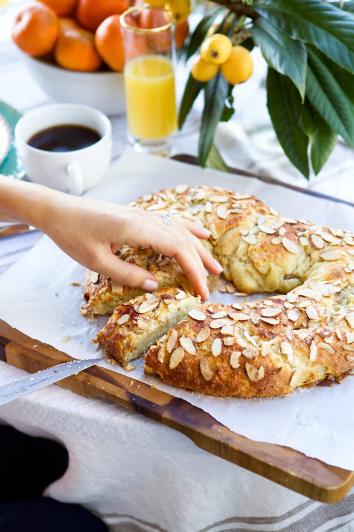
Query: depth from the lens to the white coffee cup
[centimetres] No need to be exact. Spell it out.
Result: seventy-six centimetres
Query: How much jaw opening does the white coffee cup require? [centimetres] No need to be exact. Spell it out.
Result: eight centimetres
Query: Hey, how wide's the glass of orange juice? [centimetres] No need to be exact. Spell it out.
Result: five centimetres
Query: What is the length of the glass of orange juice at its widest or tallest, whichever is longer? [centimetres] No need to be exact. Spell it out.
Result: fifteen centimetres
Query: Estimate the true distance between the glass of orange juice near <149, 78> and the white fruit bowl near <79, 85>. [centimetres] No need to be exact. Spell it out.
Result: nine centimetres
